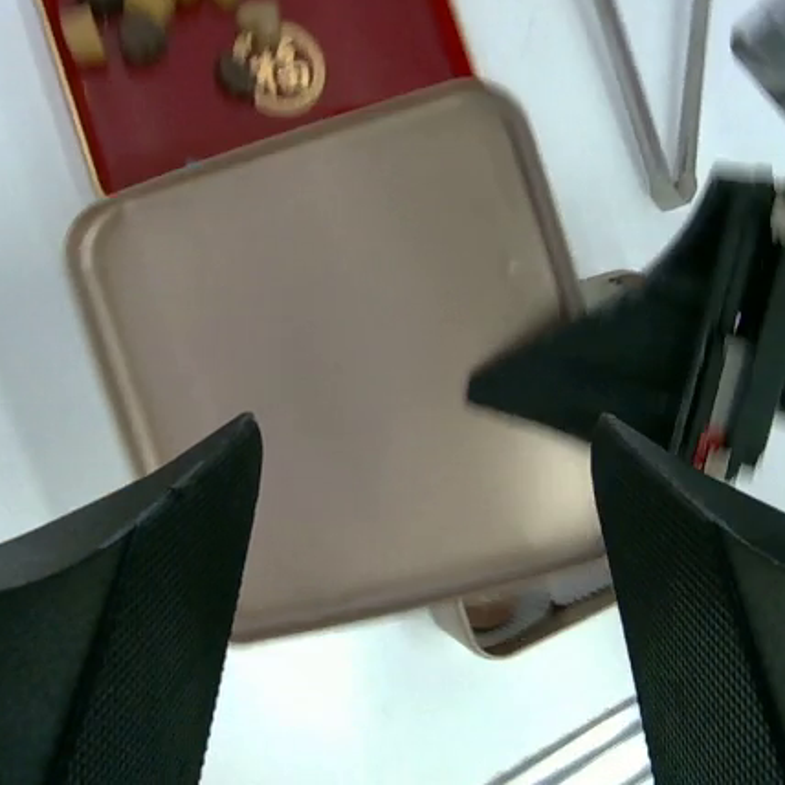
**Robot, how far forward along the tool axis is the red tray located at column 369, row 15 from your fingertips? In centimetres, please.**
38.3 centimetres

**is the gripper right of the red tray located at column 369, row 15
Yes or no?**
yes

**What lateral offset separates the tan lid located at column 332, row 347 from the gripper's fingertips? In centimetres, please.**
3.9 centimetres left

**Along the approach direction, how far must the gripper still advance to reach the tan lid located at column 332, row 347? In centimetres, please.**
10.0 centimetres

